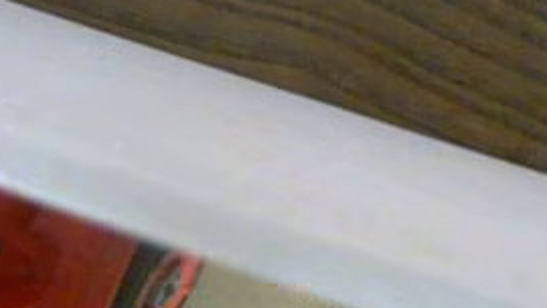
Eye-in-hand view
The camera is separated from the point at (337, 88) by 13 cm.
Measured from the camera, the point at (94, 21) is 14 cm away.
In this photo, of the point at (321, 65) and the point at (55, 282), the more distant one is the point at (321, 65).
